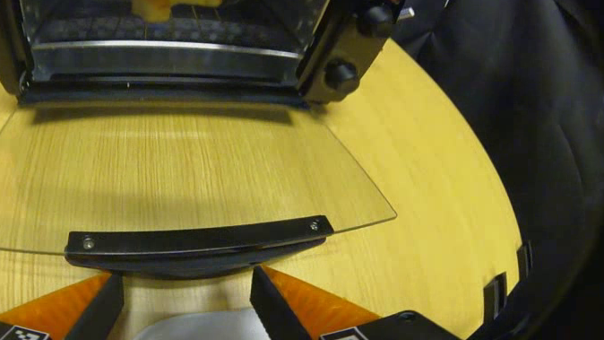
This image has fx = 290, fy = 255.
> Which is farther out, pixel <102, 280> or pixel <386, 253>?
pixel <386, 253>
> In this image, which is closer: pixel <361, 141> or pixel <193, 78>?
pixel <193, 78>
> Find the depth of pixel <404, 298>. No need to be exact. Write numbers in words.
eight inches
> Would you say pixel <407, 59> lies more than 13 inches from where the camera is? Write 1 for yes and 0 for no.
1
